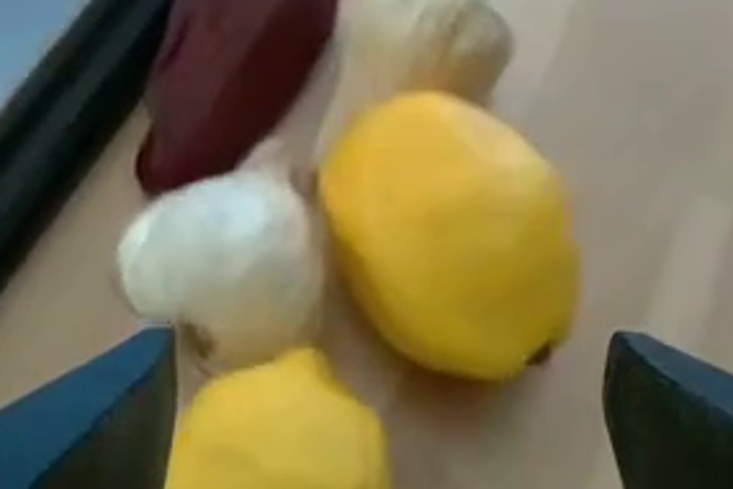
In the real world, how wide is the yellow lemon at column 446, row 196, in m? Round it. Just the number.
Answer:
0.05
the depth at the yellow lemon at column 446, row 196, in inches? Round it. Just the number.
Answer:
7
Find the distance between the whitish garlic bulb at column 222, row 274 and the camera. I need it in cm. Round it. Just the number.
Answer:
17
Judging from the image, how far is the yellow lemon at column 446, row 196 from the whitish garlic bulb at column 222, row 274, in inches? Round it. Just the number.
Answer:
2
